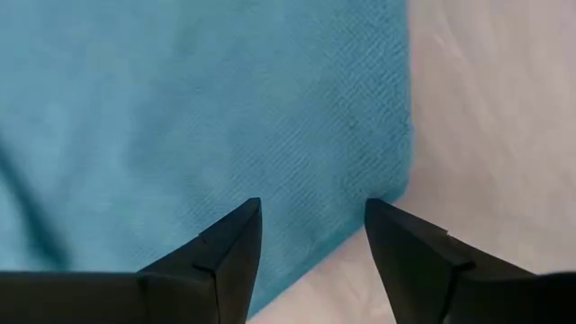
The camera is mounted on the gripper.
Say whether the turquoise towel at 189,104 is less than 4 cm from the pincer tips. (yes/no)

no

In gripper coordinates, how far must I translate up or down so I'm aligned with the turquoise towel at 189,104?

up: 3.6 cm

